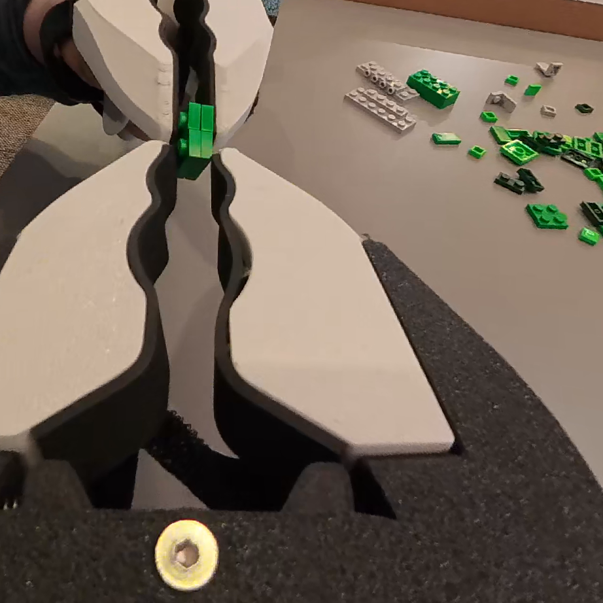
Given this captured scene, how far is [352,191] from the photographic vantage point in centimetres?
30.7

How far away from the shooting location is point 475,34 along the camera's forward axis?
1.469 feet

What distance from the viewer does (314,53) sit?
1.269 ft

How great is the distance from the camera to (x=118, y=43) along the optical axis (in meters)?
0.13

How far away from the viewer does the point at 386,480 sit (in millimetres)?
68

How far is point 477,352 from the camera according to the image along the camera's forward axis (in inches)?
3.31

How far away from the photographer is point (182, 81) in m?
0.17

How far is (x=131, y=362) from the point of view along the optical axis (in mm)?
72

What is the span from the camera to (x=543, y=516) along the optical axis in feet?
0.23
